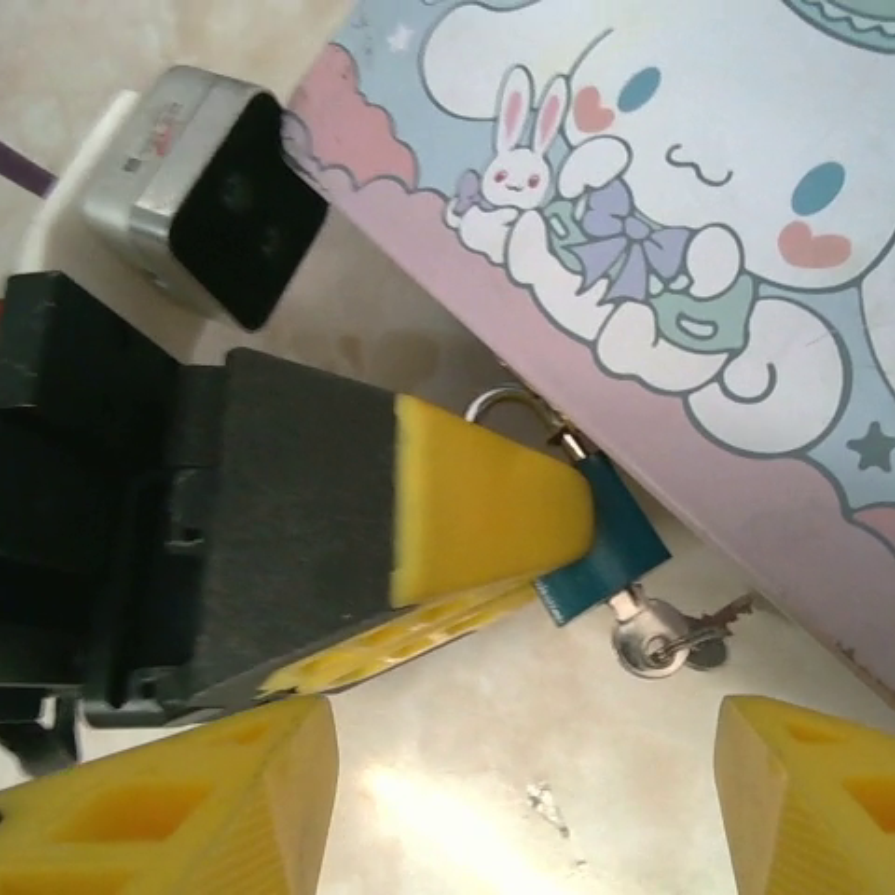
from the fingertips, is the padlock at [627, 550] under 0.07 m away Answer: yep
